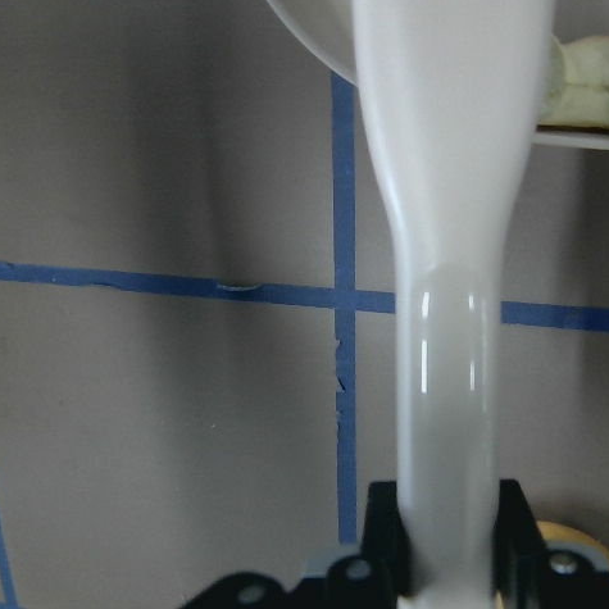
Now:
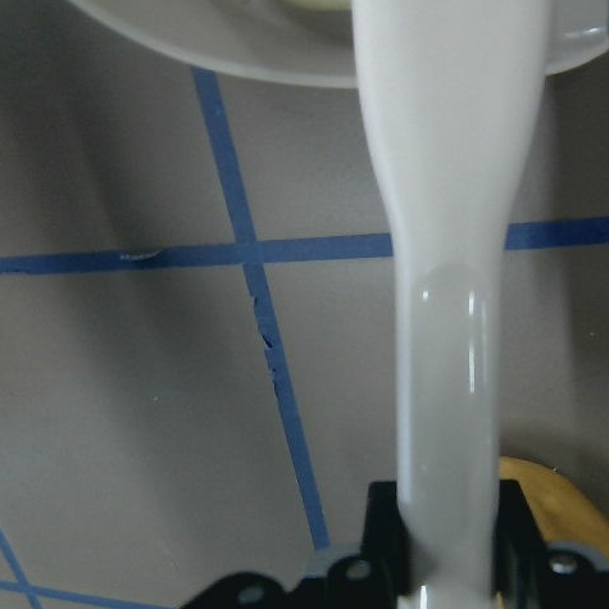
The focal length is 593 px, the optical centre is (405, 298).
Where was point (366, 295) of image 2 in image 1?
hidden
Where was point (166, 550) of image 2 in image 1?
[179, 584]
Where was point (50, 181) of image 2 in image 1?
[166, 207]
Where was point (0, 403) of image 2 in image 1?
[45, 411]
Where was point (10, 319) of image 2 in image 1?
[83, 330]
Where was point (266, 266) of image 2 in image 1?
[357, 313]
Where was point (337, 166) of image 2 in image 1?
hidden
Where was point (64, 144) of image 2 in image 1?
[190, 177]
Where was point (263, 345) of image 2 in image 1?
[336, 387]
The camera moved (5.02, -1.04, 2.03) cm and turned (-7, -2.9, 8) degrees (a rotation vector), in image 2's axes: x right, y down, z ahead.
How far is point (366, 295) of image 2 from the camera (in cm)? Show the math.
In image 1: hidden, so can't triangulate
Depth by eye ≈ 24.6 cm
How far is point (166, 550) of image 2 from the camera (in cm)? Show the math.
In image 1: (179, 584)
Lens distortion: small
Without the rotation = (179, 584) rotated by (7, 2.9, -8) degrees = (257, 520)
Disparity in x = 257 − 166 = 91 px
Pixels from centre = 257 − 405 = -148 px
Depth = (focal length × move right − pixels from centre × move ahead) / disparity = (593 × 5.02 − (-148) × 2.03) / 91 = (2976.86 − (-300.44)) / 91 = 3277.3 / 91 = 36.0 cm
